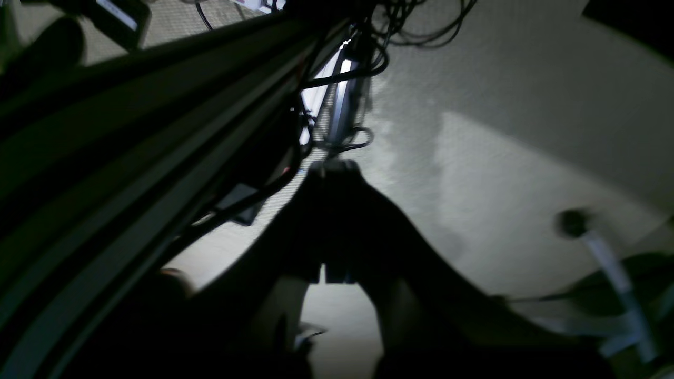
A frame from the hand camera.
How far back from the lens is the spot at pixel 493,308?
0.055 metres
